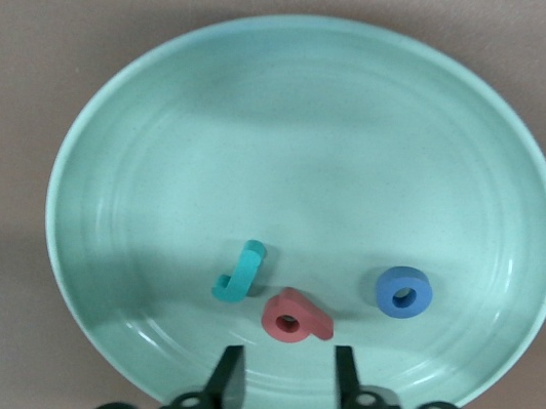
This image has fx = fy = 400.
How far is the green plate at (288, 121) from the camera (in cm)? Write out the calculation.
Actual size ≈ 18.8 cm
Opposite edges: (63, 294), (543, 157)
Size in the image = √((543 - 63)² + (294 - 157)²) = 499 px
Depth = focal length × actual size / size in the image = 400 × 18.8 / 499 = 15.1 cm
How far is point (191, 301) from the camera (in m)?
0.191
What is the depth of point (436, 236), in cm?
17.0
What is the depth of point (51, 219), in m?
0.148
